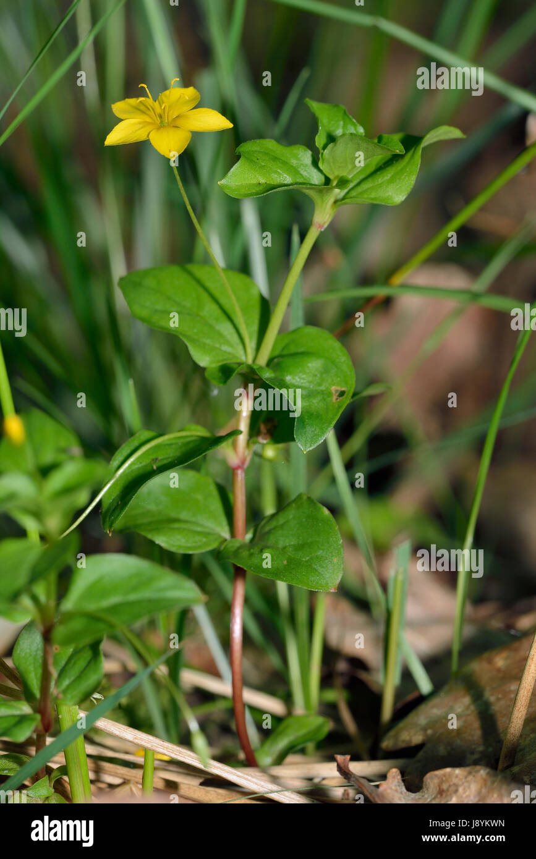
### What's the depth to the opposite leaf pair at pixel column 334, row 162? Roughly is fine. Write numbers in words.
Ten centimetres

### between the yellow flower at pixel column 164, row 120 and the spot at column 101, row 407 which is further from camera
The spot at column 101, row 407

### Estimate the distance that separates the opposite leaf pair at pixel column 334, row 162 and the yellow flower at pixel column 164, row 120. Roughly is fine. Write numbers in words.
Two centimetres

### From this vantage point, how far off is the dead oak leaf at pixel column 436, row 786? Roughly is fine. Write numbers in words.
Eleven centimetres

